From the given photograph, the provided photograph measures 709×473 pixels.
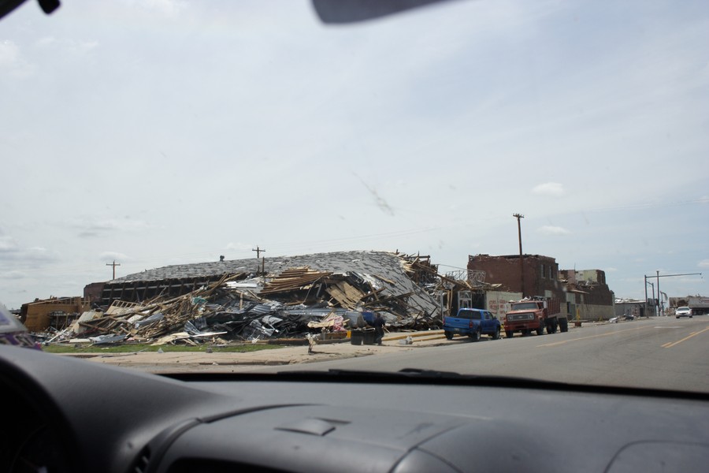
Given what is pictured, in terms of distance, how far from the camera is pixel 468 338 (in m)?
34.3

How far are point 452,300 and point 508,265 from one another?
83.2ft

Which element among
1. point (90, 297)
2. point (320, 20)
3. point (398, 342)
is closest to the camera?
point (320, 20)

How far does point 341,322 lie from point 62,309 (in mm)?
24502

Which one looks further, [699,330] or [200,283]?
[200,283]

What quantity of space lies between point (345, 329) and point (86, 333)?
52.4 feet

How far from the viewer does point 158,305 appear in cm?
3806

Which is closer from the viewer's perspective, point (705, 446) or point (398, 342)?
point (705, 446)

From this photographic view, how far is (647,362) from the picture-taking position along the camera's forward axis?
1485cm

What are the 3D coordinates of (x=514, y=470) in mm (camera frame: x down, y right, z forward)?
(744, 508, 2029)

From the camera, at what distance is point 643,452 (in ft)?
7.73

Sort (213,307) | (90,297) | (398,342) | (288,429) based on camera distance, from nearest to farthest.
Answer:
(288,429) → (398,342) → (213,307) → (90,297)

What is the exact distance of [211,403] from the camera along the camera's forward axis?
273 cm

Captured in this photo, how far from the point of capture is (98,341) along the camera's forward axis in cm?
3117

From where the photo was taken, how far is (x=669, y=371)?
42.3 ft

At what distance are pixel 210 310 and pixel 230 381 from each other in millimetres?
31438

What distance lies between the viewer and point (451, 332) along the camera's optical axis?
33094 millimetres

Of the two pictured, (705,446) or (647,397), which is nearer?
(705,446)

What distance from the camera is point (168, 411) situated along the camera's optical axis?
2555mm

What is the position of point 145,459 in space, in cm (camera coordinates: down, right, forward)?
(79, -74, 225)

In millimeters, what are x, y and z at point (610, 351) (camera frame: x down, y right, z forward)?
(3311, 7406, 18391)

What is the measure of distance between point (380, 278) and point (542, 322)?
10.6 meters

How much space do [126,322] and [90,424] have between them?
119ft
